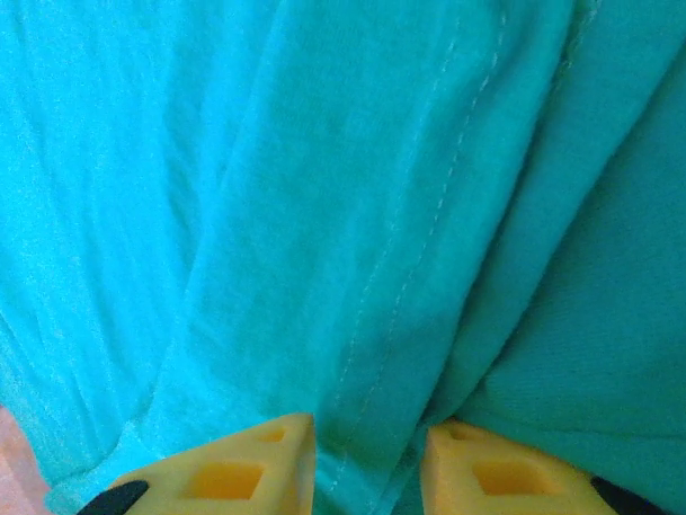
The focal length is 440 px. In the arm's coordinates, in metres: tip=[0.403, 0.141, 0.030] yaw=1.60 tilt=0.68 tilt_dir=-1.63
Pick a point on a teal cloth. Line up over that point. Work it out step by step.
Teal cloth: pixel (386, 219)
Going straight down, the gripper lands at: (366, 432)
Error right in the picture: about 0.001 m
Error up in the picture: about 0.046 m
Picture right, in the arm's axes = (cos(yaw), sin(yaw)) = (cos(1.60), sin(1.60)) = (-0.029, 1.000)
Picture up, in the arm's axes = (-sin(yaw), cos(yaw)) = (-1.000, -0.029)
Move = error right * picture right + error up * picture up = 0.001 * (-0.029, 1.000) + 0.046 * (-1.000, -0.029) = (-0.046, 0.000) m
New position = tip + move = (0.403, 0.141) + (-0.046, 0.000) = (0.357, 0.141) m
Distance to move = sqrt((-0.046)^2 + 0.000^2) = 0.046 m
Lined up already (within 0.02 m)? 0.046 >= 0.02, so no
